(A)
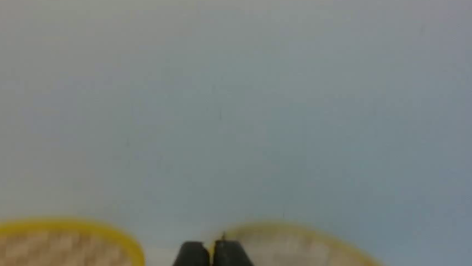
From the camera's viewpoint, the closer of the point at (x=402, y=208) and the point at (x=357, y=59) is the point at (x=357, y=59).
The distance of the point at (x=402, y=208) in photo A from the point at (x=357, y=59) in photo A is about 22.6 centimeters.
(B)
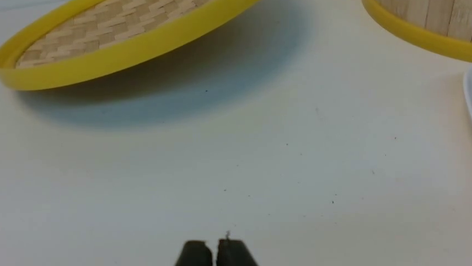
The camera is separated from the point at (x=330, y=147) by 33.6 centimeters.
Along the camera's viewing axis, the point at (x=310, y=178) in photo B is 31.5 centimeters out.
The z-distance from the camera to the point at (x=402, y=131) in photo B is 34.3 centimeters.
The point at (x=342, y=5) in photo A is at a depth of 56.8 centimeters.
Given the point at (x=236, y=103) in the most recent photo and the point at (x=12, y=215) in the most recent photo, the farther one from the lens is the point at (x=236, y=103) in the most recent photo.
